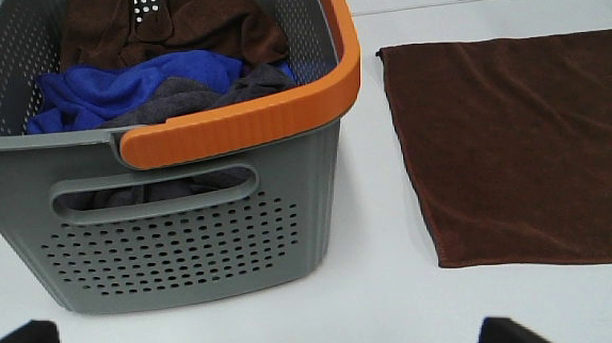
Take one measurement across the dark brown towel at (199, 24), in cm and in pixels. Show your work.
Actual size ≈ 20.9 cm
Opposite edges: (64, 28), (273, 22)
Size in pixels = √((273 − 64)² + (28 − 22)²) = 209 px
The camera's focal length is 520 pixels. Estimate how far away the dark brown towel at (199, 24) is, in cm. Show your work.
Depth = focal length × actual size ÷ size in pixels = 520 × 20.9 ÷ 209 = 52.0 cm
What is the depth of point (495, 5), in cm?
70.2
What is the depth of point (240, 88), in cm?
49.2
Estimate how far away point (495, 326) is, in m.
0.113
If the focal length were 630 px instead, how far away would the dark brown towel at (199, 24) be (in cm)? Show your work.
Depth = focal length × actual size ÷ size in pixels = 630 × 20.9 ÷ 209 = 63.0 cm
